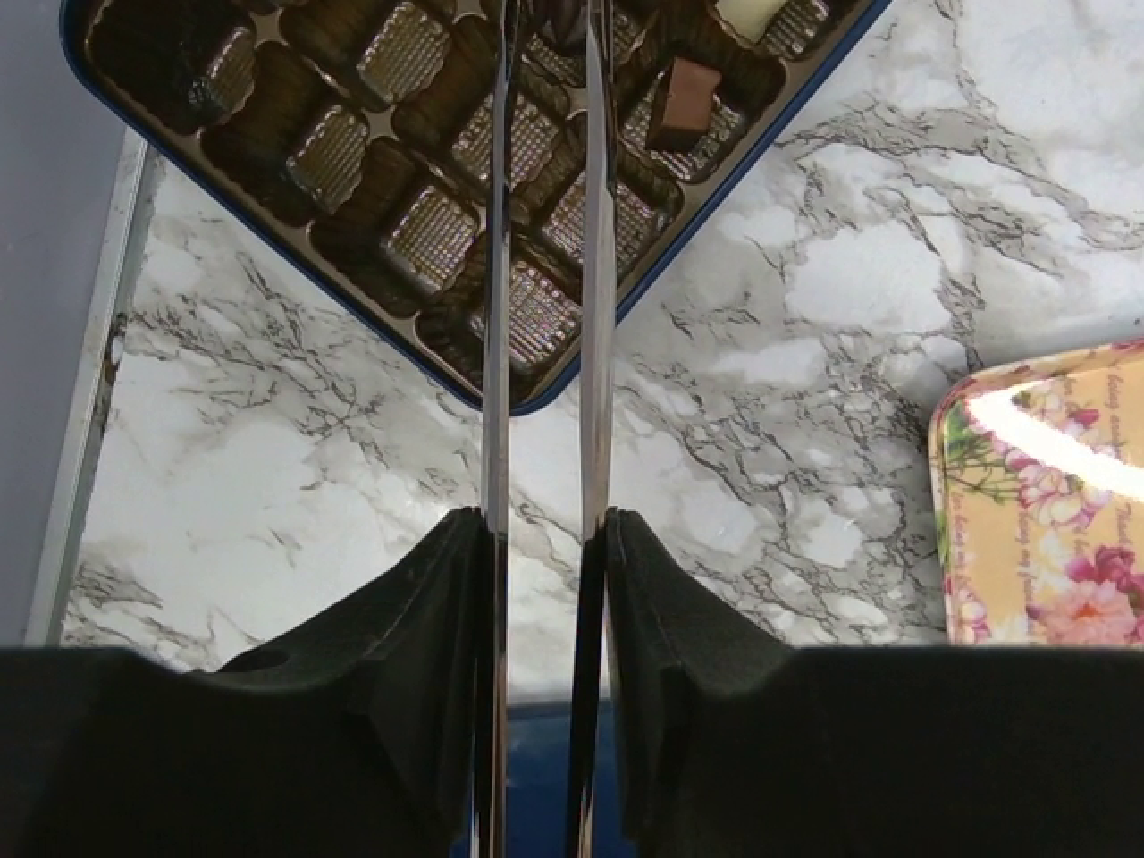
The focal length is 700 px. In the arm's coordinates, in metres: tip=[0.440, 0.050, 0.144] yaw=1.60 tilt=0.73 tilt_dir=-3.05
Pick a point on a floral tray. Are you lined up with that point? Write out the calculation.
Floral tray: pixel (1039, 438)
Going straight down, the gripper lands at: (581, 439)
Offset right in the image ≈ 0.169 m
Offset up in the image ≈ 0.001 m
Image right, in the arm's axes = (cos(yaw), sin(yaw)) = (cos(1.60), sin(1.60)) = (-0.029, 1.000)
Image up, in the arm's axes = (-sin(yaw), cos(yaw)) = (-1.000, -0.029)
Move = offset right × image right + offset up × image up = 0.169 × (-0.029, 1.000) + 0.001 × (-1.000, -0.029) = (-0.006, 0.169) m
New position = tip + move = (0.440, 0.050) + (-0.006, 0.169) = (0.434, 0.219) m
Distance to move = √((-0.006)² + 0.169²) = 0.169 m
Lined up (within 0.02 m)? 0.169 ≥ 0.02, so no
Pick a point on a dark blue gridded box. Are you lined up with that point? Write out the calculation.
Dark blue gridded box: pixel (331, 120)
Going straight down, the gripper lands at: (581, 439)
Offset right in the image ≈ -0.089 m
Offset up in the image ≈ 0.117 m
Image right, in the arm's axes = (cos(yaw), sin(yaw)) = (cos(1.60), sin(1.60)) = (-0.029, 1.000)
Image up, in the arm's axes = (-sin(yaw), cos(yaw)) = (-1.000, -0.029)
Move = offset right × image right + offset up × image up = -0.089 × (-0.029, 1.000) + 0.117 × (-1.000, -0.029) = (-0.114, -0.092) m
New position = tip + move = (0.440, 0.050) + (-0.114, -0.092) = (0.326, -0.042) m
Distance to move = √((-0.114)² + (-0.092)²) = 0.146 m
Lined up (within 0.02 m)? 0.146 ≥ 0.02, so no
